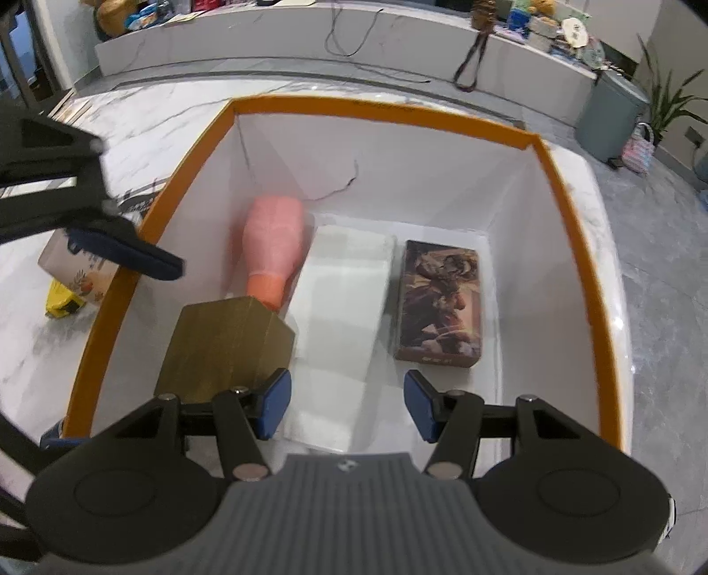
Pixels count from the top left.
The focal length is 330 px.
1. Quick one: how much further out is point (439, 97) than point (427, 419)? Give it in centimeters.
107.4
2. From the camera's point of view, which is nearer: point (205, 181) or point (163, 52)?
point (205, 181)
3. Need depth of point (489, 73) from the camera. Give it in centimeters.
115.1
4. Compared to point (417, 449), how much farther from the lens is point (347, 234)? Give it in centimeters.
4.1
